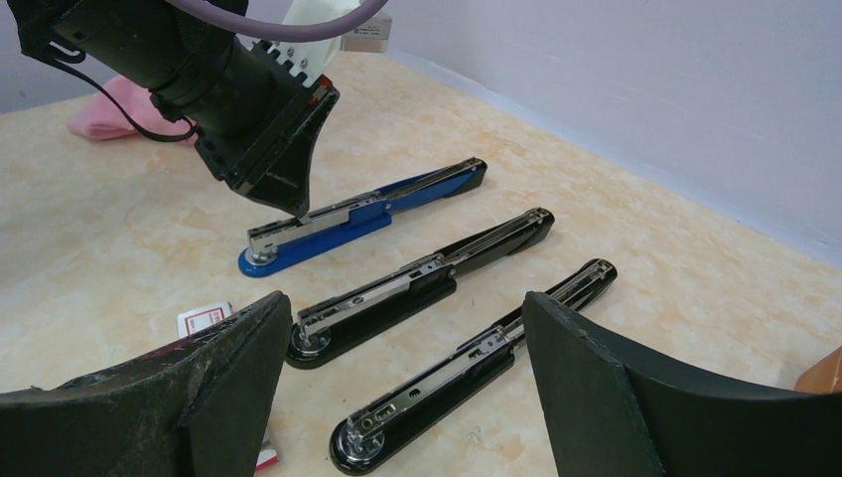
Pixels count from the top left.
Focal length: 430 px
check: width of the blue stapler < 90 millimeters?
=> yes
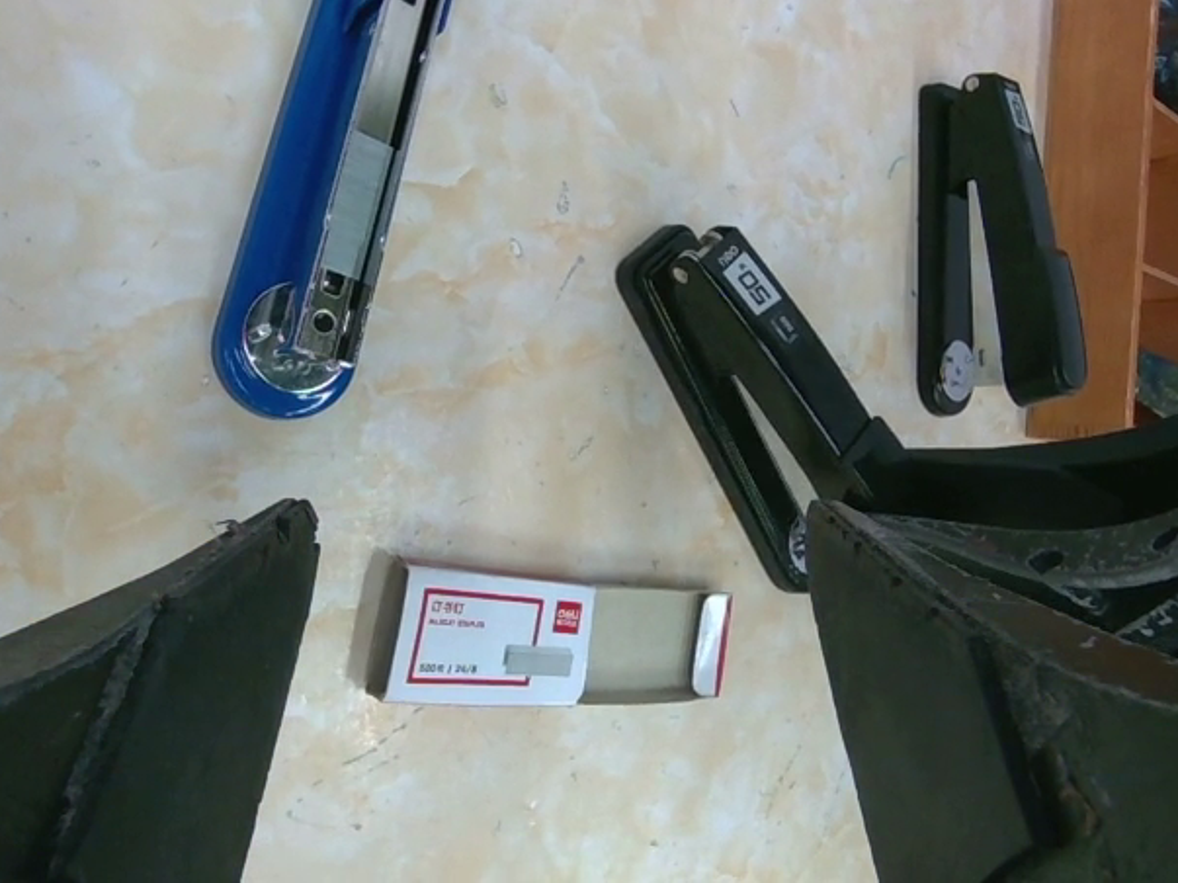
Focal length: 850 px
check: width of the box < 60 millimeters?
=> yes
